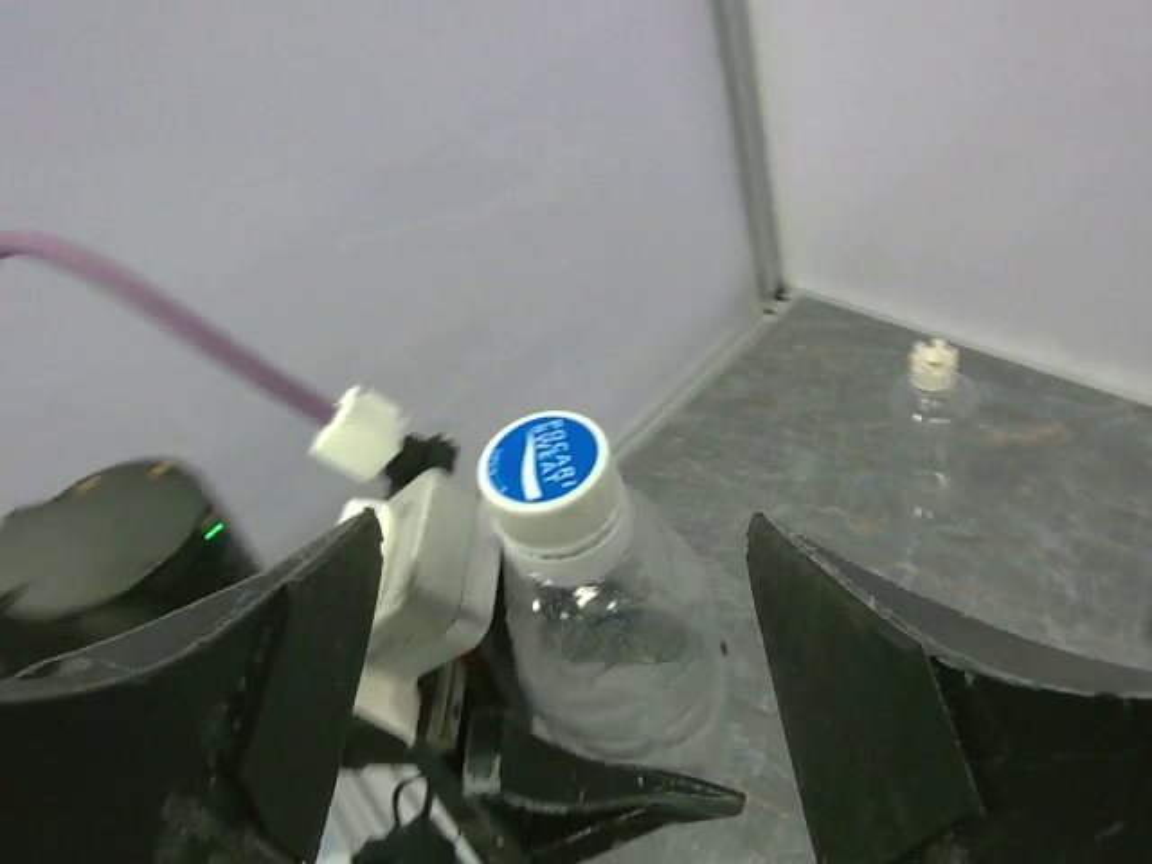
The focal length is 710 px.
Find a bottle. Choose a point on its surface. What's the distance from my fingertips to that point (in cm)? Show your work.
Where the fingertips would meet: pixel (563, 531), depth ≈ 14.9 cm
Bottle: pixel (614, 630), depth ≈ 17.3 cm
Ahead = object depth - fingertip depth = 17.3 - 14.9 = 2.4 cm
Right of the fingertips ≈ 1.2 cm
Down from the fingertips ≈ 2.8 cm
Distance = sqrt(ahead^2 + right^2 + down^2) = sqrt(2.4^2 + 1.2^2 + 2.8^2) = 3.9 cm
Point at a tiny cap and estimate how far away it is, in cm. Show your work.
Position in the image: (933, 360)
Edge pixels: (934, 339), (934, 391)
Size in pixels = 391 - 339 = 52 px
Actual size ≈ 4.1 cm
Depth = focal length * actual size / size in pixels = 710 * 4.1 / 52 = 56.0 cm
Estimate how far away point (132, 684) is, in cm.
6.6
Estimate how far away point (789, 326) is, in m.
0.90
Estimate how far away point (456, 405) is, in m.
0.73
